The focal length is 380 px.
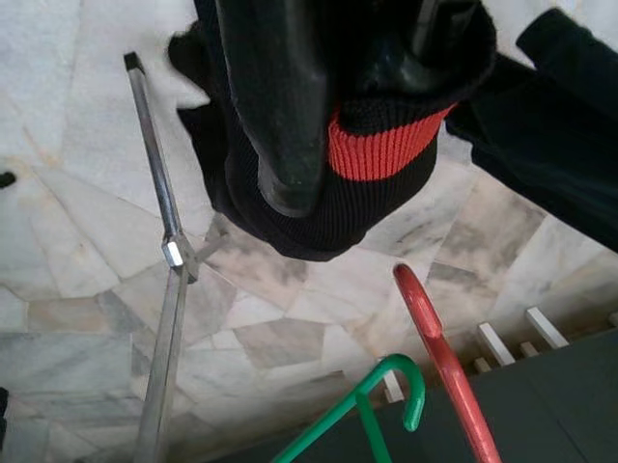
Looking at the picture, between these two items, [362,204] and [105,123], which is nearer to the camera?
[362,204]

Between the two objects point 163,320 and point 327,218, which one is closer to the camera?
point 327,218

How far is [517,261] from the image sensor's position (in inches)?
47.36

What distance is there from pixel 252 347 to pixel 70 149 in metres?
0.737

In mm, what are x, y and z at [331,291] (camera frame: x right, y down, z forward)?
(60, 161, 1102)

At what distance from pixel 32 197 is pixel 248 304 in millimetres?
555

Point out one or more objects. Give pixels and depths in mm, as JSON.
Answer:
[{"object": "red-striped collar", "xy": [387, 145], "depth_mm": 64}]

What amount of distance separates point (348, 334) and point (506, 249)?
0.548m

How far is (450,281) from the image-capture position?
46.71 inches

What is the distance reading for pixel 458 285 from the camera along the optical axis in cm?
120.9

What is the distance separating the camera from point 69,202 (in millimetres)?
786

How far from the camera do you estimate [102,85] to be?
0.671 metres

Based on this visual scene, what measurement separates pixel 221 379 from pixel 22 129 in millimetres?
892

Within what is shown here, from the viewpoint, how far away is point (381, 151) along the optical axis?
6.5 centimetres

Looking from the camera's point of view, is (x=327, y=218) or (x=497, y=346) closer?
(x=327, y=218)

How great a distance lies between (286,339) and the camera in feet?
3.910

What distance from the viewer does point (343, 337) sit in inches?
49.04

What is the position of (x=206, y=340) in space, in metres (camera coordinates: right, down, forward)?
(-0.302, 0.303, 1.115)
